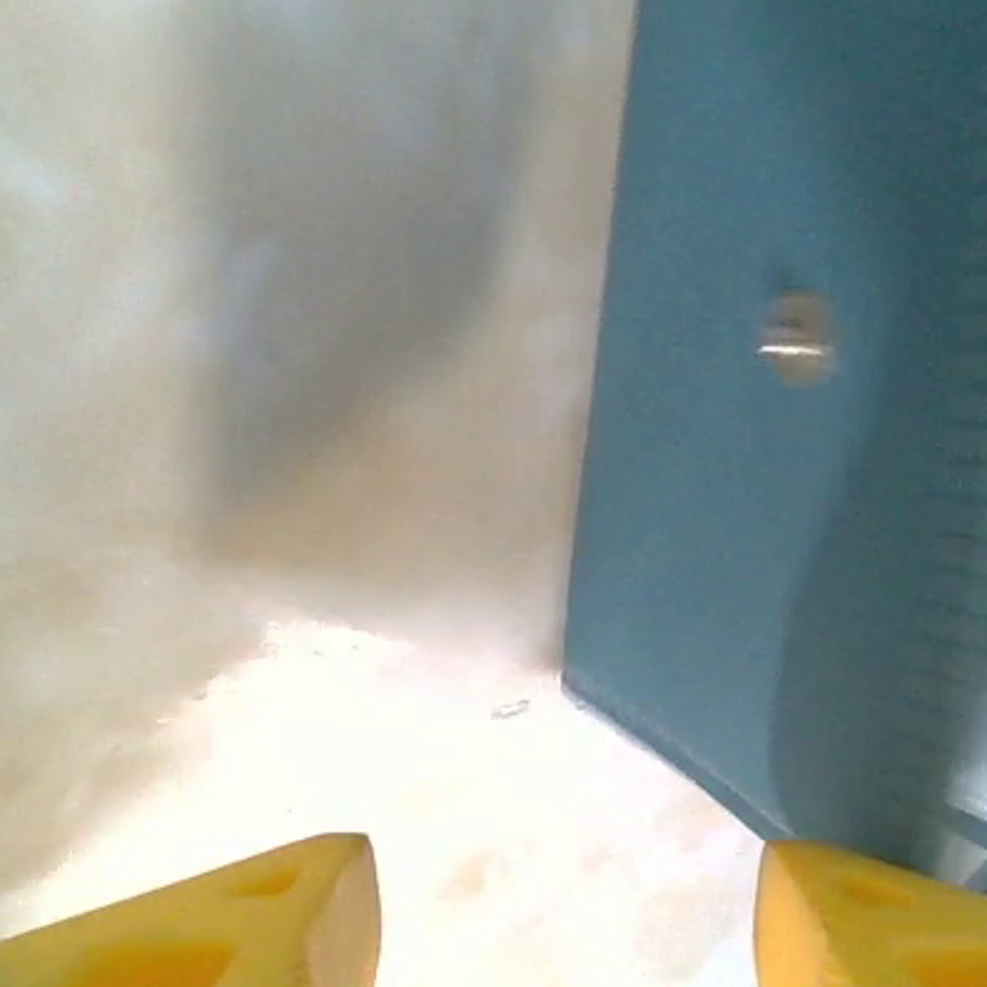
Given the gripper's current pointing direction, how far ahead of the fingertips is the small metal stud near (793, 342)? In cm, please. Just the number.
3.6
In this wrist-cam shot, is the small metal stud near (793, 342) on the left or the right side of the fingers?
right
